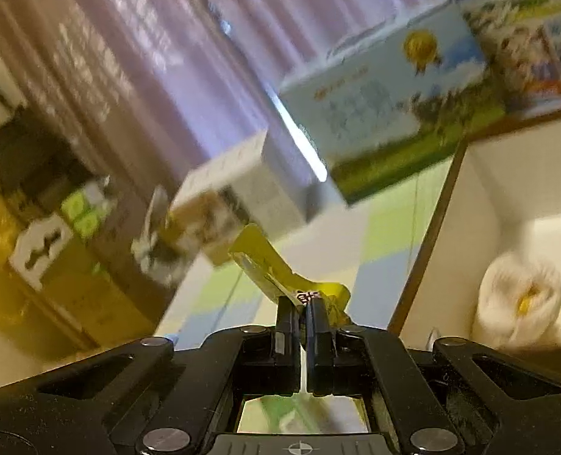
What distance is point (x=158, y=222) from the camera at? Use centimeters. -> About 136.1cm.
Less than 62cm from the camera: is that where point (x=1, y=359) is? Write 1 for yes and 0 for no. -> 0
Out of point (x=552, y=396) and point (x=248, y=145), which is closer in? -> Point (x=552, y=396).
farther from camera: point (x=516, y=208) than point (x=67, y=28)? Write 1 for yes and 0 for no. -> 0
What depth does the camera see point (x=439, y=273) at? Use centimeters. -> About 32.0cm.
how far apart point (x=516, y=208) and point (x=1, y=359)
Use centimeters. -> About 180.9cm.
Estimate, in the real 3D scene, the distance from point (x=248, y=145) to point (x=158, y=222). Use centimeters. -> About 70.8cm.
